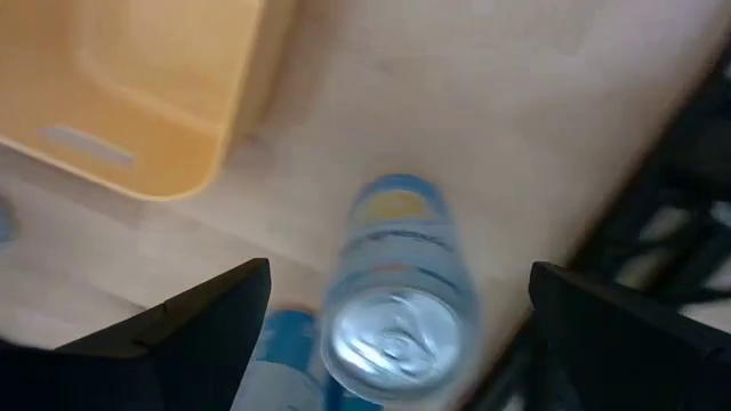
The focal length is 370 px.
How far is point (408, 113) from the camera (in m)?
0.222
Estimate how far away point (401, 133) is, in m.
0.227
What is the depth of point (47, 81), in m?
0.194
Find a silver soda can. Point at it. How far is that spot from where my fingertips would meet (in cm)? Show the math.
Where the fingertips would meet: pixel (402, 271), depth ≈ 10.9 cm
Silver soda can: pixel (400, 320), depth ≈ 12.6 cm
Forward = object depth − fingertip depth = 12.6 − 10.9 = 1.7 cm
Right of the fingertips ≈ 0.1 cm
Down from the fingertips ≈ 2.0 cm
Total distance = √(forward² + right² + down²) = √(1.7² + 0.1² + 2.0²) = 2.6 cm
